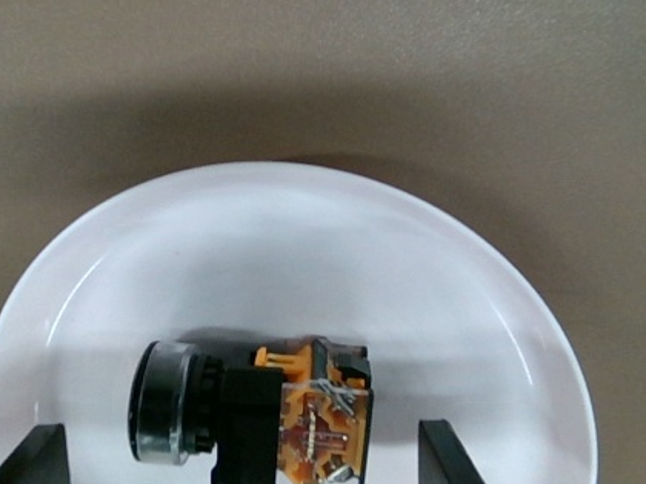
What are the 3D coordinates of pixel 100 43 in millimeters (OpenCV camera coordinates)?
(-65, -58, 168)

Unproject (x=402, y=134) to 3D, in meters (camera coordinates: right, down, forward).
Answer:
(0.022, -0.031, 0.172)

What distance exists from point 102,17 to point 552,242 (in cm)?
14.7

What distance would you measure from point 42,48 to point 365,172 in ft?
0.339

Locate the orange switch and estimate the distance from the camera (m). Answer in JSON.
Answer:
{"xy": [246, 417], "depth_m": 0.165}

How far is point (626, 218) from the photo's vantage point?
0.576 ft

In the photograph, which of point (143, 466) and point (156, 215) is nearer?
point (156, 215)

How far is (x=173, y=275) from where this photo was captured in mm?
183

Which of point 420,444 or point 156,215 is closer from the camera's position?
point 420,444

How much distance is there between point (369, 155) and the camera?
17.5cm

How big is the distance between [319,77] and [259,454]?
4.22 inches

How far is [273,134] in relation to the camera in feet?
0.571

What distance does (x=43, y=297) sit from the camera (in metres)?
0.179

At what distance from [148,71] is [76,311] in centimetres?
7.9

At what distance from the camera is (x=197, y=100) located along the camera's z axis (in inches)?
6.78

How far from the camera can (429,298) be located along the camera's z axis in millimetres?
180

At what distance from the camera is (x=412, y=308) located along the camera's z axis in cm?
18.2
